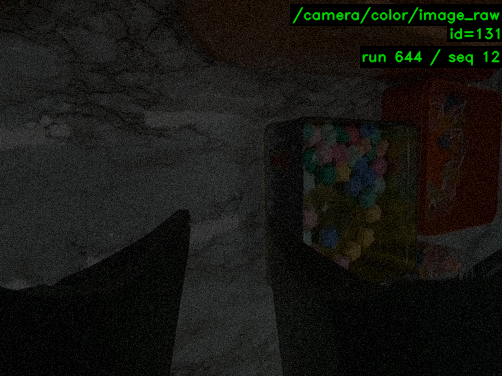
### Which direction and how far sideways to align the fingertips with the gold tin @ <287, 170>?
right: 1.9 inches

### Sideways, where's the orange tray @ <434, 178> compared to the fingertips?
right: 11.5 inches

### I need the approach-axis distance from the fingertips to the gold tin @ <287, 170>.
4.4 inches

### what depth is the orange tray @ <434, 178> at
18.5 inches

